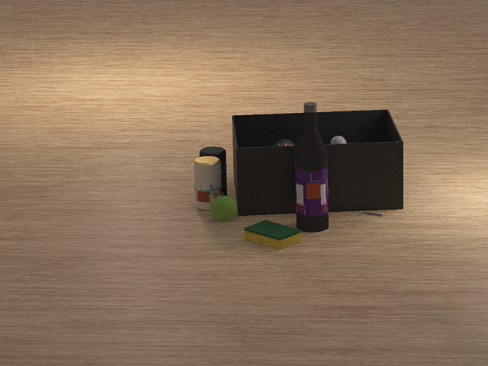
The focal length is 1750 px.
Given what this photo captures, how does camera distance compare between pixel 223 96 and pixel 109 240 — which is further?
pixel 223 96

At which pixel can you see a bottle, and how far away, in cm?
[311, 176], 404.6 cm

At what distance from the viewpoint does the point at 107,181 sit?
4.519 meters

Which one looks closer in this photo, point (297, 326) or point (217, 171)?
point (297, 326)

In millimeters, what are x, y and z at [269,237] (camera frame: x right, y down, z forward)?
(58, 124, 3990)

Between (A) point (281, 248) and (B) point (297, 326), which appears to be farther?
(A) point (281, 248)

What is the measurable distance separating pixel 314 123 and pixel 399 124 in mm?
959

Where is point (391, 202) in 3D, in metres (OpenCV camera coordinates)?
(0.357, 0.047, 4.224)

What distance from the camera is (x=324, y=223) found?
161.11 inches

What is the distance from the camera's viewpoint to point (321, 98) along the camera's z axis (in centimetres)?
525.0

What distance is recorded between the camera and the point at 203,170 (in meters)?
4.227

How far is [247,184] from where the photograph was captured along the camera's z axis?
419.5cm

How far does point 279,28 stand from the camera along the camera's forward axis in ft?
20.316

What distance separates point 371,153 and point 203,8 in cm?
248.4

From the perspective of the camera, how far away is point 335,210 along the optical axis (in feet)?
13.858

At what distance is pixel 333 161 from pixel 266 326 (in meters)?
0.751

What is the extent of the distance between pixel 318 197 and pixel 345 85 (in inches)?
54.51

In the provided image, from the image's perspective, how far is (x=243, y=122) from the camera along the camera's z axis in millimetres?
4455
